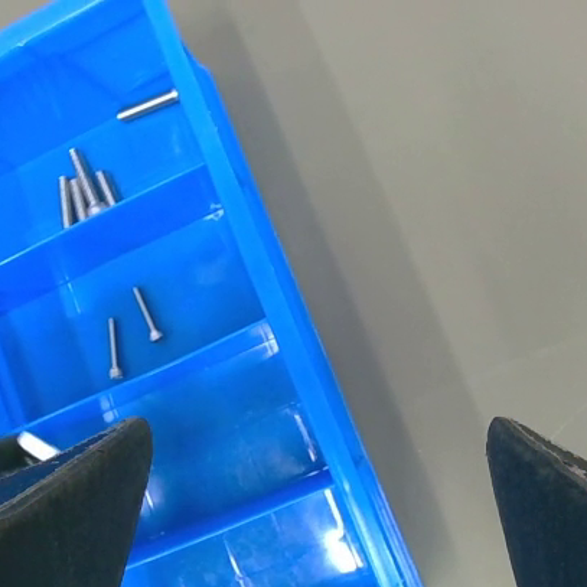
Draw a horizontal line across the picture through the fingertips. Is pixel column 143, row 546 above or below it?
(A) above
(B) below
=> (B)
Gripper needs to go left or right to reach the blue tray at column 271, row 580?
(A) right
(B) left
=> (B)
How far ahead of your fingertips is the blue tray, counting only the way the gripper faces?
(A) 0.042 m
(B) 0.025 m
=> (B)
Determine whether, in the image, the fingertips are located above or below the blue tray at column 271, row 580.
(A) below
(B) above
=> (B)
